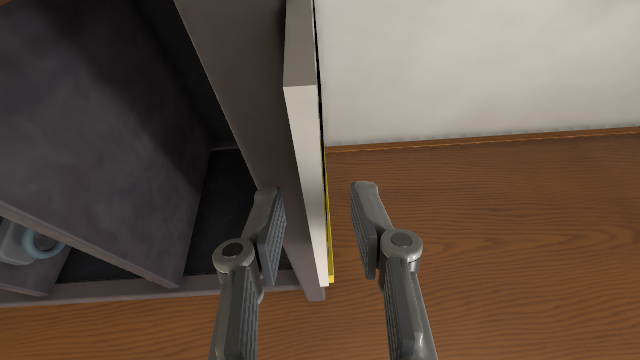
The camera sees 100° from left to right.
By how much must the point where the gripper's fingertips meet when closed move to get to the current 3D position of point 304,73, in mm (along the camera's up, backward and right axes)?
(46, 67, -3)

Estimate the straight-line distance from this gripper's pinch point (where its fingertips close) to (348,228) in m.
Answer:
0.534

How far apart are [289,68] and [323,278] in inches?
7.35

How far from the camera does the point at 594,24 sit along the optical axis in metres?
0.533

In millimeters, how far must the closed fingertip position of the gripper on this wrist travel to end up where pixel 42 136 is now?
319

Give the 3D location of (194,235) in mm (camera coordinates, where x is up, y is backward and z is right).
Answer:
(-117, -573, -265)

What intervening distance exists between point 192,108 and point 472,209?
705 millimetres

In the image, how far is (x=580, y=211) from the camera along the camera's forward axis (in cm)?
65.5

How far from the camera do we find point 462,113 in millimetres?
714

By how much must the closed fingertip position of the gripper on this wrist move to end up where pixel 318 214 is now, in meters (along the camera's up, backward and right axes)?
(0.004, 0.012, 0.000)

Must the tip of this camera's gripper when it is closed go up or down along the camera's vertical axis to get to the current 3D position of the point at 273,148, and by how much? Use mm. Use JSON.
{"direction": "up", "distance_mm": 37}

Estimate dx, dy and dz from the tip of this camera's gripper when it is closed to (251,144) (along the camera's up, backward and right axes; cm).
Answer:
(3.8, -0.7, -3.5)

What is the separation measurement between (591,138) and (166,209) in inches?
43.52

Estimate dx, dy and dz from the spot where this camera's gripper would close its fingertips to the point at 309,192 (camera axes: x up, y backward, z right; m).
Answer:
(0.015, 0.028, -0.003)

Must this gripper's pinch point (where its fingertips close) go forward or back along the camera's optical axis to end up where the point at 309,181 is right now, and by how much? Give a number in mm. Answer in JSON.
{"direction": "back", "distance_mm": 35}

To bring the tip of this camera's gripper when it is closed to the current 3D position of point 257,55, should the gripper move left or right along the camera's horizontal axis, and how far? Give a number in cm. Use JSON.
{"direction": "left", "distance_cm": 2.2}

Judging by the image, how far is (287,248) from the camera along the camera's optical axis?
275 mm

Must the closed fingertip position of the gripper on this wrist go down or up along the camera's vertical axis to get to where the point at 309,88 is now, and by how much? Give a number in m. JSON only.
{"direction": "up", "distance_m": 0.042}

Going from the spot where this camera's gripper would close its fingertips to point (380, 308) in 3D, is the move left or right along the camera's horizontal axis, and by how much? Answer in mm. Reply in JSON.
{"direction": "right", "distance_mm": 125}

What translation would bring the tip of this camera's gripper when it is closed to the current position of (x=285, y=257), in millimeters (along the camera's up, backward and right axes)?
(-134, -404, -67)
